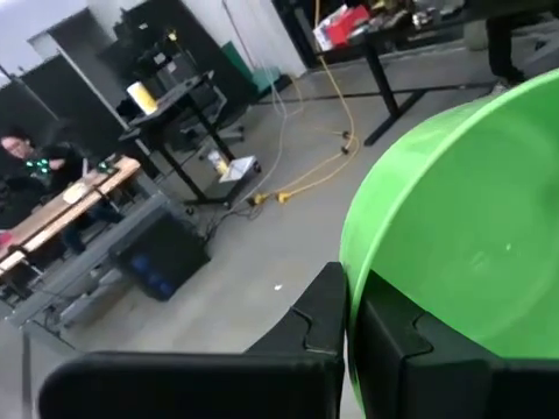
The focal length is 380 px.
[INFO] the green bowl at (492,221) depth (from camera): 13 centimetres
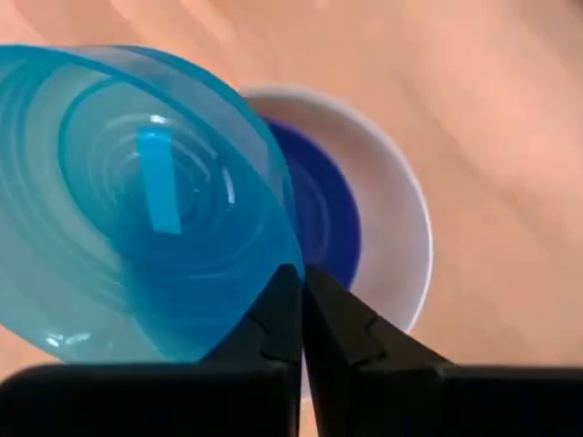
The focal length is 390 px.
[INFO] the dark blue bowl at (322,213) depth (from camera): 25 centimetres
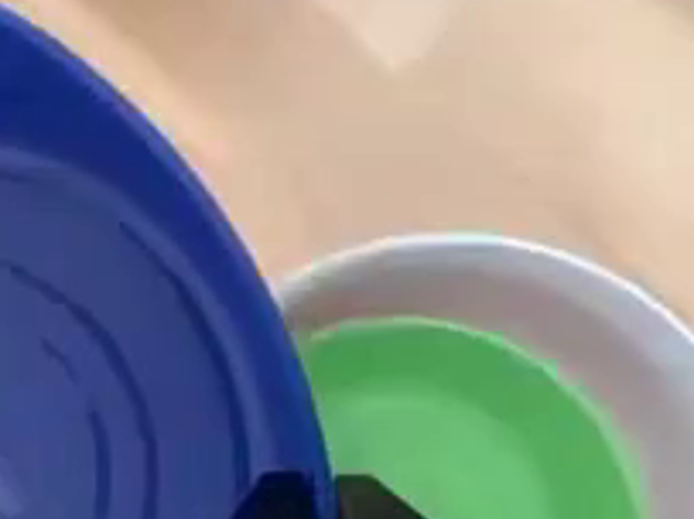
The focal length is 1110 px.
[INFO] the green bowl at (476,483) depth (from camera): 29 centimetres
